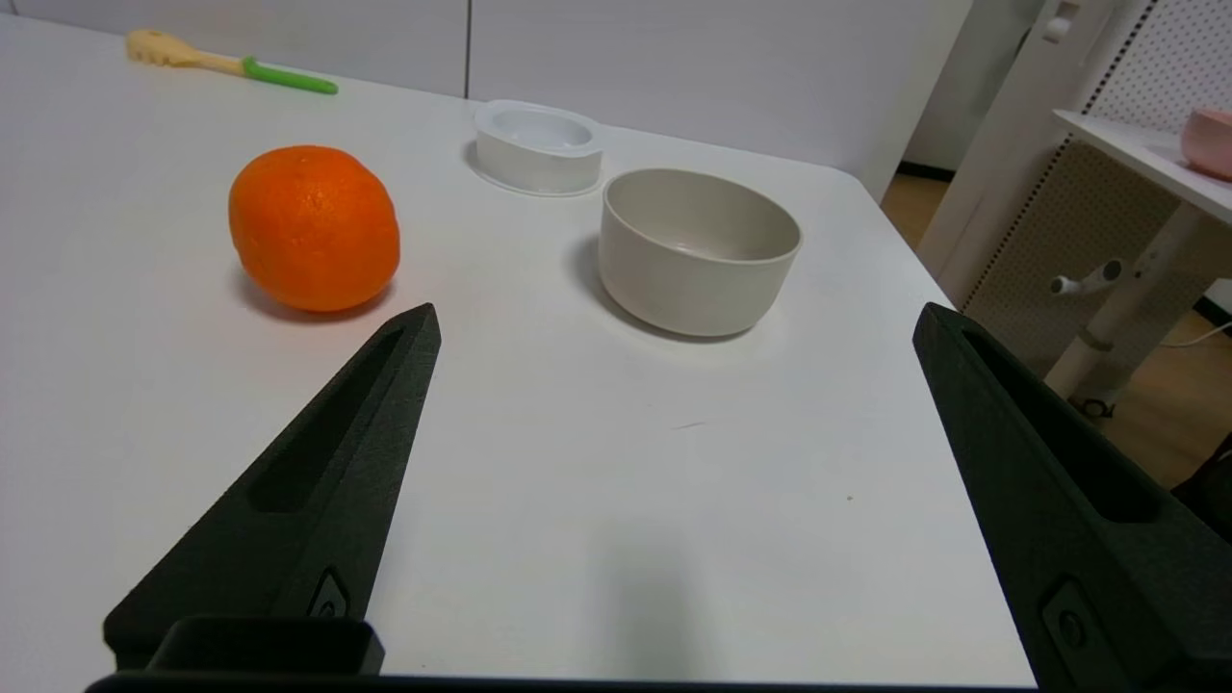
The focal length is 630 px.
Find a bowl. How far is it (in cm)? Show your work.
Position in the image: (686, 280)
Endpoints: (601, 231), (785, 277)
Apparent span = √((785 − 601)² + (277 − 231)²) = 190 px
Real span ≈ 10.1 cm
Distance from the camera = focal length × real span ÷ apparent span = 630 × 10.1 ÷ 190 = 33.5 cm
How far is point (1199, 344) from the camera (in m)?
2.406
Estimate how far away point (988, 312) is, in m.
1.597
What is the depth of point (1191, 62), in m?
1.145
